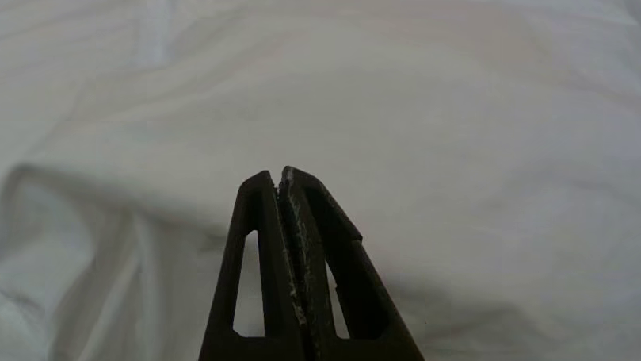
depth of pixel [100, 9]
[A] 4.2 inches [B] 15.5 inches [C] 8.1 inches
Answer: B
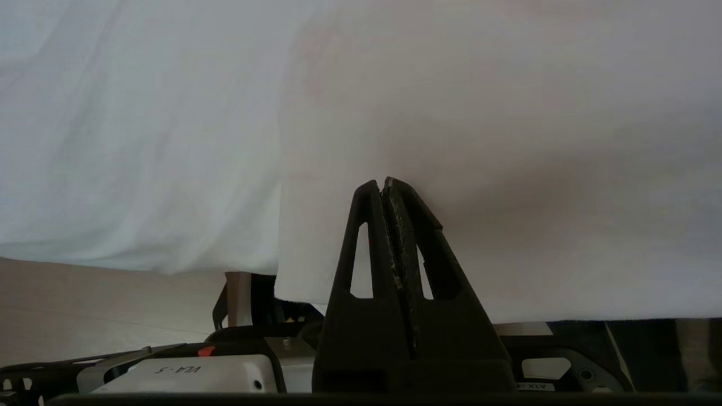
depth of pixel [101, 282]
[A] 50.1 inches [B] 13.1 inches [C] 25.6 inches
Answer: A
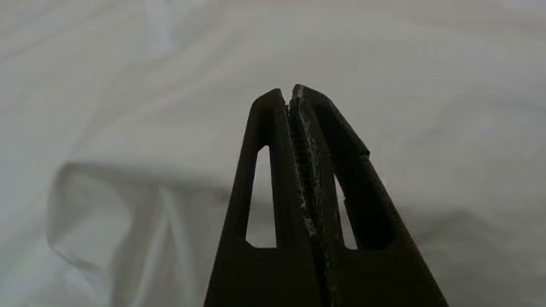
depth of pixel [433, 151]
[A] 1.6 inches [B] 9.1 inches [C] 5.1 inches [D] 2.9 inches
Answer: B
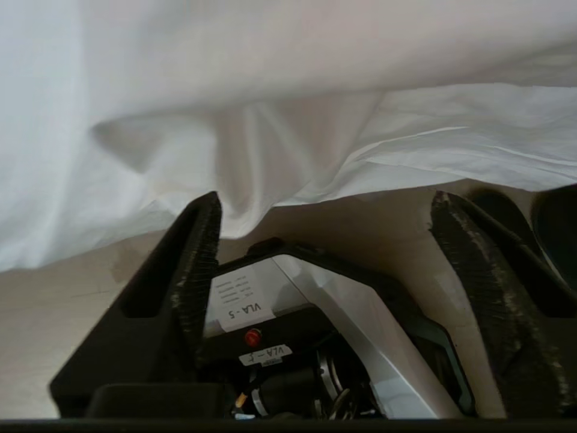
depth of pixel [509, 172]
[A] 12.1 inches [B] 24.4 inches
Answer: A
